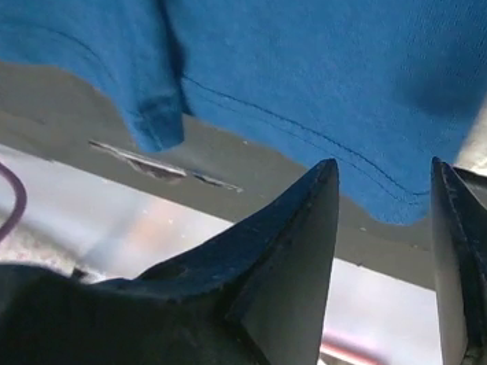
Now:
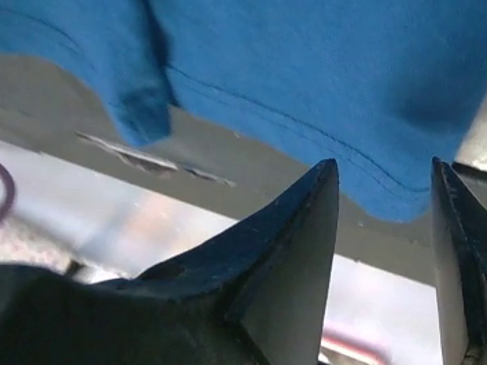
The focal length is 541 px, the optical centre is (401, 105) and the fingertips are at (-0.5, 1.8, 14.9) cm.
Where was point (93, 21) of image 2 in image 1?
[115, 34]
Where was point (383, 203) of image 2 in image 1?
[386, 207]
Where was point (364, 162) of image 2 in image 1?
[368, 168]
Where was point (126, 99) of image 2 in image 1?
[143, 108]
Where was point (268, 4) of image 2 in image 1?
[280, 19]
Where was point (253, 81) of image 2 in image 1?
[263, 90]
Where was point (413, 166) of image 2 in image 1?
[414, 171]
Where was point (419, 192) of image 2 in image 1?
[420, 195]
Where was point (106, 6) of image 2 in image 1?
[128, 20]
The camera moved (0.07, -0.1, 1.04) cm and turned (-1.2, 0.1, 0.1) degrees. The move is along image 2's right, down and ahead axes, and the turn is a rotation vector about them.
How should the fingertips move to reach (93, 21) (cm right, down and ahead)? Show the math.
Same point in image 1: (115, 34)
Lens distortion: small
Without the rotation = (115, 34) rotated by (1.2, -0.1, -0.1) degrees = (113, 23)
Disparity in x = 113 - 93 = 20 px
Pixels from centre = 113 - 401 = -288 px
Depth = (focal length × move right - pixels from centre × move ahead) / disparity = (541 × 0.07 - (-288) × 1.04) / 20 = (37.87 - (-299.52)) / 20 = 337.39 / 20 = 16.9 cm
Right of the camera = (x - centre x) × depth / focal length = (93 - 401) × 16.9 / 541 = -9.6 cm
Down from the camera = (y - centre y) × depth / focal length = (21 - 105) × 16.9 / 541 = -2.6 cm
Offset = (right, down, depth) - fingertips = (-9.6, -2.6, 16.9) - (-0.5, 1.8, 14.9) = (-9.1, -4.4, 2.0) cm
Between the fingers? no
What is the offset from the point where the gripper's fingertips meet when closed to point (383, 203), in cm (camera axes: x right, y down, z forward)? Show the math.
Same point in image 1: (386, 207)
Lens distortion: small
Without the rotation = (386, 207) rotated by (1.2, -0.1, -0.1) degrees = (385, 195)
Disparity in y = 195 - 203 = -8 px, too small to triangulate
Estimated depth ≈ 19.6 cm
Right of the camera = (x - centre x) × depth / focal length = (383 - 401) × 19.6 / 541 = -0.7 cm
Down from the camera = (y - centre y) × depth / focal length = (203 - 105) × 19.6 / 541 = 3.6 cm
Offset = (right, down, depth) - fingertips = (-0.7, 3.6, 19.6) - (-0.5, 1.8, 14.9) = (-0.2, 1.8, 4.7) cm
Between the fingers? no
